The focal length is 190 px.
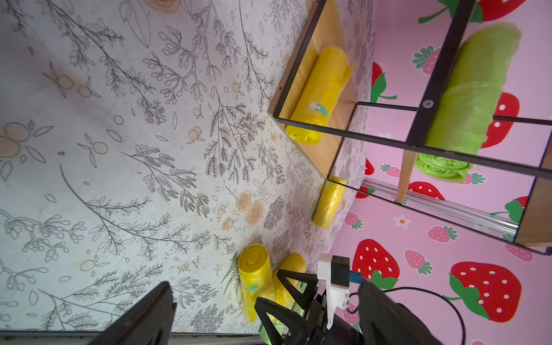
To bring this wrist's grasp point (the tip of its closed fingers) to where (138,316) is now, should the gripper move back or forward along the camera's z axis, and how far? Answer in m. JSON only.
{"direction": "back", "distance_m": 0.034}

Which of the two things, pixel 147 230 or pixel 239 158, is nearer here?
pixel 147 230

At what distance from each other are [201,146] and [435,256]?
90.8 centimetres

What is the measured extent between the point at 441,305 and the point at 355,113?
663mm

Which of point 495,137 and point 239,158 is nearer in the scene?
point 239,158

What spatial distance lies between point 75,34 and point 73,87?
28 millimetres

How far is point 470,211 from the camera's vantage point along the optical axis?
734 millimetres

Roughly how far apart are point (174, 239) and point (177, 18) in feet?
0.62

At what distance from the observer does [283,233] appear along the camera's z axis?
0.40 metres

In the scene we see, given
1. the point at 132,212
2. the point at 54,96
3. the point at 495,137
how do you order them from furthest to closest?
the point at 495,137, the point at 132,212, the point at 54,96

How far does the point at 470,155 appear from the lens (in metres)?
0.15

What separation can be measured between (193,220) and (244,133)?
4.45 inches

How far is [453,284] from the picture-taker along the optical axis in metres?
0.66

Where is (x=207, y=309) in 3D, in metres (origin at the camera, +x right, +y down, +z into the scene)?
(-0.089, 0.176, 0.278)

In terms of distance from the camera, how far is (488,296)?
61.5 cm

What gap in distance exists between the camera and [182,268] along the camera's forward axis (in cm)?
22.3

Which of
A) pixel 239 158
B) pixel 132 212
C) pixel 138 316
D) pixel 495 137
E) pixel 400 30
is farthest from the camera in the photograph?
pixel 495 137

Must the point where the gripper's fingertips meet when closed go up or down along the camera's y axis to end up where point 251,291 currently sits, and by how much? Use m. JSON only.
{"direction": "down", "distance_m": 0.111}

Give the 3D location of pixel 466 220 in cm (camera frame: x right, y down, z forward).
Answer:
(76.1, 15.0, 74.3)

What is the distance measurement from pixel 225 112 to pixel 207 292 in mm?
226

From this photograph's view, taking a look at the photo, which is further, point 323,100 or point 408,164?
point 323,100

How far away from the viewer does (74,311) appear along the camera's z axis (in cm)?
15.2

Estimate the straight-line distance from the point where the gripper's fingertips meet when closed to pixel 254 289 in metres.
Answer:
0.23

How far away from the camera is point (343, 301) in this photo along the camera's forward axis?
26.9 cm

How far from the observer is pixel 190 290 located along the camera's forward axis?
0.24 meters

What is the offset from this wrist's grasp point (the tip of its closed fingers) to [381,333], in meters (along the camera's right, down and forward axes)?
(0.046, 0.009, -0.016)

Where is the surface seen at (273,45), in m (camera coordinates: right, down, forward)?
(0.006, -0.153, 0.235)
